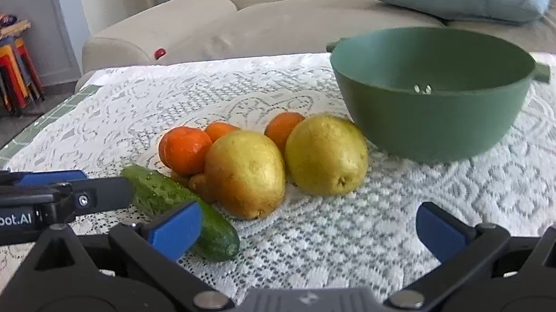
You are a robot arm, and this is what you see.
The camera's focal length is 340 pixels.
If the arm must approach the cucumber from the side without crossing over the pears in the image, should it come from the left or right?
left
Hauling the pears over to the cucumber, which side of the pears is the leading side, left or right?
left
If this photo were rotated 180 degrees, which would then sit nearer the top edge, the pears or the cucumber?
the cucumber
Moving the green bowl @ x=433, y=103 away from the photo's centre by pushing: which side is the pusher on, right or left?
left
